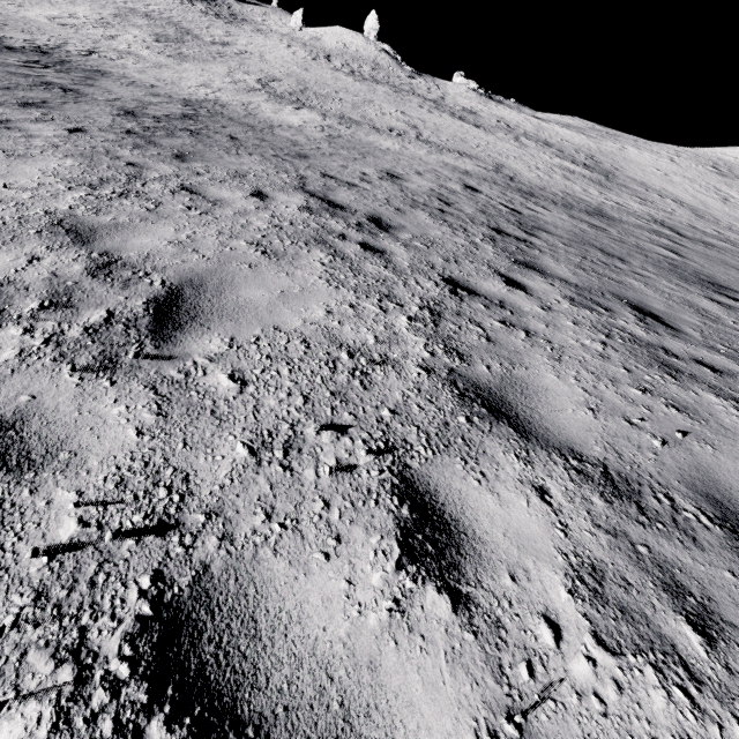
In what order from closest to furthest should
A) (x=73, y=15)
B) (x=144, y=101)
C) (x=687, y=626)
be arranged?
(x=687, y=626), (x=144, y=101), (x=73, y=15)

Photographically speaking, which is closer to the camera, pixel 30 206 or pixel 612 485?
pixel 612 485

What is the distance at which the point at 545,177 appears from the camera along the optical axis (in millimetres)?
19438

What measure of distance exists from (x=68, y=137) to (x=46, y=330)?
6195mm

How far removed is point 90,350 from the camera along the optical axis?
7.52ft

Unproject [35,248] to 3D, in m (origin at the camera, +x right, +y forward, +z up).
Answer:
(-2.84, 3.14, 1.02)

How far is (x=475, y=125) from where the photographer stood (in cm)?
2827

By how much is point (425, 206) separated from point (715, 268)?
8.61 meters

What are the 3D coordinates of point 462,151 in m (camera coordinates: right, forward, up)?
(5.07, 20.16, 11.87)

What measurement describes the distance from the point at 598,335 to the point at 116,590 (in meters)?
4.54

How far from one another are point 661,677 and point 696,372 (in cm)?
342

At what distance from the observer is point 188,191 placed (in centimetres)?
530

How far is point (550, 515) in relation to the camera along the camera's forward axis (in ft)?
6.41

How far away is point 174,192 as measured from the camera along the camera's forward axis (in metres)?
5.12

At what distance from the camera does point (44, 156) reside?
17.1 ft

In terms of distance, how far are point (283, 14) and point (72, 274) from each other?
85.8 m

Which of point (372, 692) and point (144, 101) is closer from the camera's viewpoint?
point (372, 692)

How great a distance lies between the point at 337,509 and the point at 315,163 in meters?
10.1

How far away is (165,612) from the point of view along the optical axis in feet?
4.32

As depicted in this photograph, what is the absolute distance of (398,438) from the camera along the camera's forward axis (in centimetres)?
220

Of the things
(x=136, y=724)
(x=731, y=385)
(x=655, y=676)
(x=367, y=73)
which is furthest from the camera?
(x=367, y=73)

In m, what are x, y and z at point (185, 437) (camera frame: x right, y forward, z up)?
(-0.96, 1.92, -0.35)
